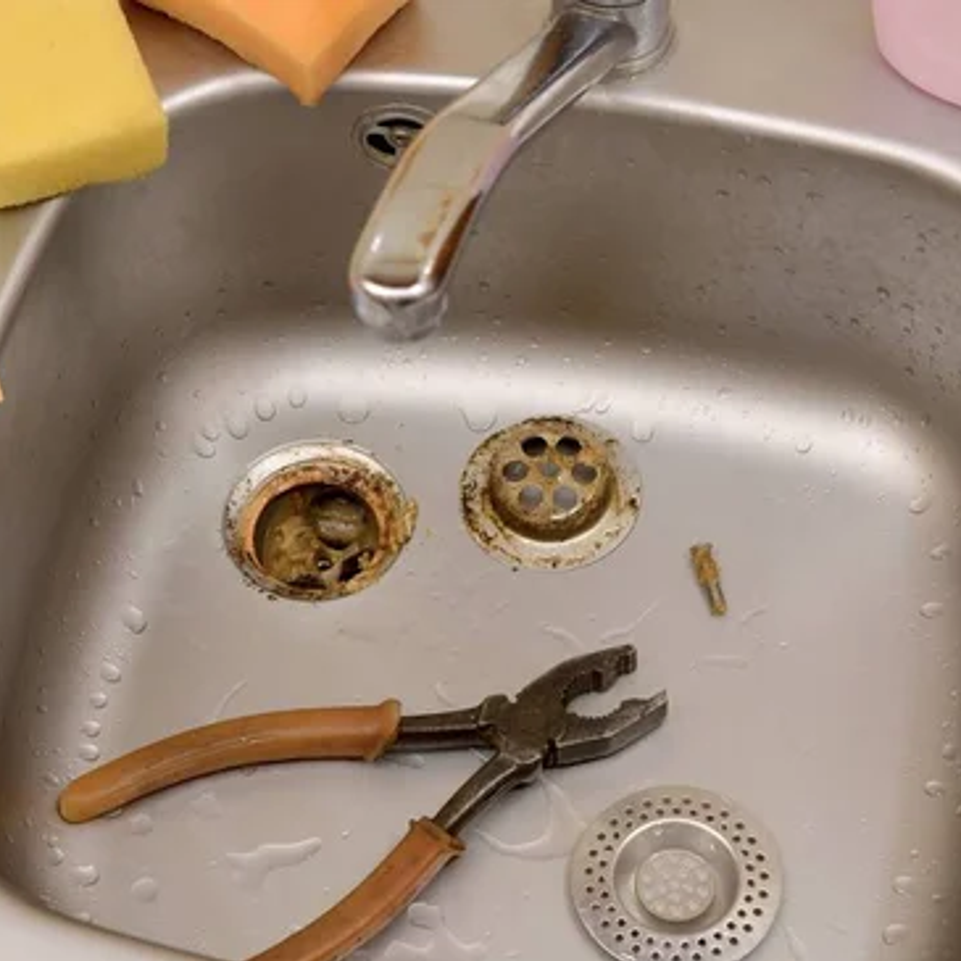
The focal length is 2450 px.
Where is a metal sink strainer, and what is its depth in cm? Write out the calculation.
Pixel: (675, 883)
Edges: (570, 872), (783, 891)
Size in pixels = sqrt((783 - 570)^2 + (891 - 872)^2) = 214 px
Real size ≈ 6.8 cm
Distance = focal length * real size / size in pixels = 2450 * 6.8 / 214 = 77.9 cm
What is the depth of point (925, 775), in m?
0.795
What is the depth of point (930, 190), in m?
0.795
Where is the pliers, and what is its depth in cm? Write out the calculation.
Pixel: (372, 735)
Edges: (67, 820), (667, 714)
Size in pixels = sqrt((667 - 67)^2 + (820 - 714)^2) = 609 px
Real size ≈ 19.7 cm
Distance = focal length * real size / size in pixels = 2450 * 19.7 / 609 = 79.3 cm
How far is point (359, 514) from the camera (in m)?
0.878
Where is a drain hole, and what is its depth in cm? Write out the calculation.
Pixel: (317, 522)
Edges: (227, 530), (414, 512)
Size in pixels = sqrt((414 - 227)^2 + (530 - 512)^2) = 188 px
Real size ≈ 6.7 cm
Distance = focal length * real size / size in pixels = 2450 * 6.7 / 188 = 87.3 cm
